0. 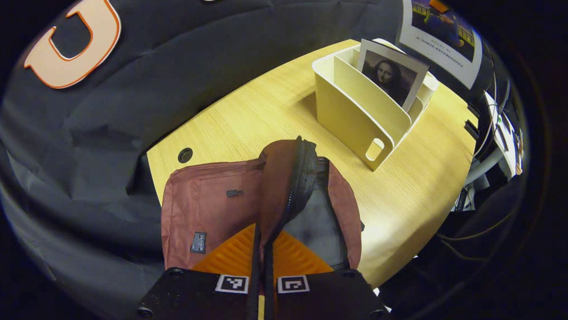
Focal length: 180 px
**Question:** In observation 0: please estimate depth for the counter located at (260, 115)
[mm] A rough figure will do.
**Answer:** approx. 515 millimeters

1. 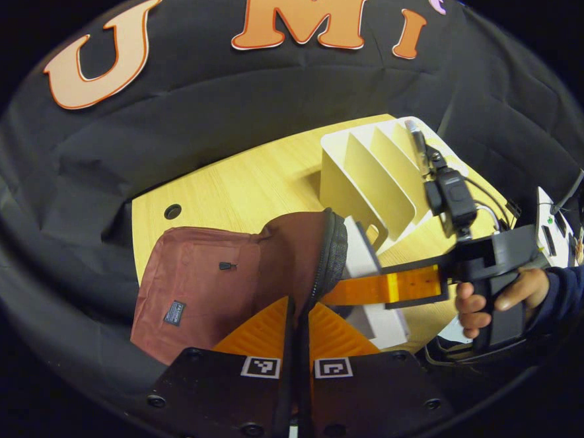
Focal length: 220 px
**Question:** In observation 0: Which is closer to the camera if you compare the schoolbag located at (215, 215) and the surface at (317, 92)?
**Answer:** the schoolbag located at (215, 215)

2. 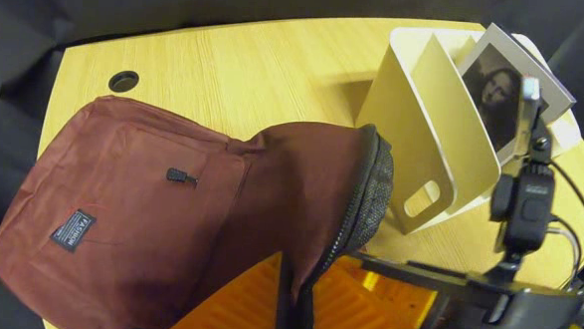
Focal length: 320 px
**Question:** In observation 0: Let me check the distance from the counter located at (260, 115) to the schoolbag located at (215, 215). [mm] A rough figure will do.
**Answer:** approx. 349 millimeters

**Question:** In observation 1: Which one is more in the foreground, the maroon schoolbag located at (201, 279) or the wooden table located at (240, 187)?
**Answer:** the maroon schoolbag

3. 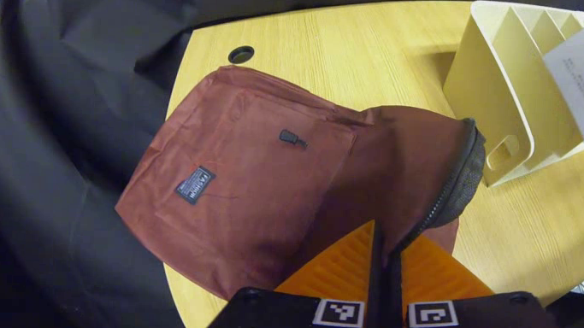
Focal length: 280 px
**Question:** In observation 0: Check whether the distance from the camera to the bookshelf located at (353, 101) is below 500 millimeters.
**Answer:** yes

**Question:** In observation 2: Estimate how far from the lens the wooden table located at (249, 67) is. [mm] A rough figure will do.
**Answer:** approx. 548 millimeters

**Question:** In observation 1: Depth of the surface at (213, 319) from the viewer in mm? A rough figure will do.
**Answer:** approx. 308 millimeters

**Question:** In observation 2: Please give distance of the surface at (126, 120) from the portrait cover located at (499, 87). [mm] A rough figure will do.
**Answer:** approx. 512 millimeters

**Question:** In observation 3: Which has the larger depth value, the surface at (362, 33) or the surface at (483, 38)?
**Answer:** the surface at (362, 33)

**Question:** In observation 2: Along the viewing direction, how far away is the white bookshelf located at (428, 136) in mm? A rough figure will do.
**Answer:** approx. 342 millimeters

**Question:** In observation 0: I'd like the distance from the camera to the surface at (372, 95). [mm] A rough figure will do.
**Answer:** approx. 332 millimeters

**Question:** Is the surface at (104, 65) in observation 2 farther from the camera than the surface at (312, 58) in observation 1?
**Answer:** yes

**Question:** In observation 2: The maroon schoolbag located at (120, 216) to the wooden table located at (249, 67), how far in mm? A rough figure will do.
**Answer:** approx. 374 millimeters

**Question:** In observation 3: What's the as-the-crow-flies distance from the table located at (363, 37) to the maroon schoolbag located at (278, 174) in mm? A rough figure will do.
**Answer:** approx. 381 millimeters

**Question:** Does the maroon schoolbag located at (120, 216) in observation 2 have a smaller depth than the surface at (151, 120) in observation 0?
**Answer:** yes

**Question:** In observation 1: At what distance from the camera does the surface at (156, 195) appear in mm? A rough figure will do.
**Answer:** approx. 554 millimeters

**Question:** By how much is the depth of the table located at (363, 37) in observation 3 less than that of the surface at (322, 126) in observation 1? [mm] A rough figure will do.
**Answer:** 209 millimeters

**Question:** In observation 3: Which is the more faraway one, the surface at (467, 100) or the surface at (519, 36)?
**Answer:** the surface at (467, 100)

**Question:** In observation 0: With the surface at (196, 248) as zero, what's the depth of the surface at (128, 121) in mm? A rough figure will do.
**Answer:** approx. 65 millimeters

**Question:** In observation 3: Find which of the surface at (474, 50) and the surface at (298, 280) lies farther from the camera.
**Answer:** the surface at (474, 50)

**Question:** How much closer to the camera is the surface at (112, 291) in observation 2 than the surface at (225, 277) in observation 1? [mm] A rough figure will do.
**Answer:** 85 millimeters

